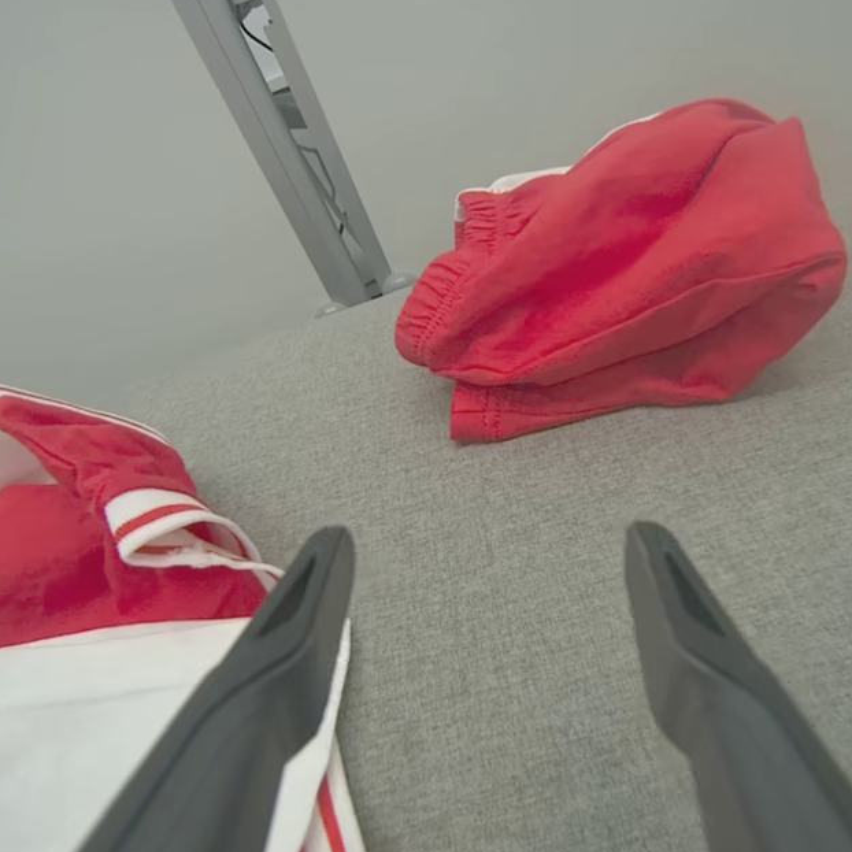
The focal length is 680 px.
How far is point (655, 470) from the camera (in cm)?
20.1
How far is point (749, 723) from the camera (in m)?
0.071
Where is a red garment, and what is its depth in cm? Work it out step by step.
Position in the image: (641, 271)
Opposite edges: (409, 359), (825, 208)
Span in pixels = √((825 − 409)² + (359 − 208)²) = 443 px
Real span ≈ 13.2 cm
Distance from the camera = focal length × real span / span in pixels = 680 × 13.2 / 443 = 20.3 cm
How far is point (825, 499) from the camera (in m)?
0.179
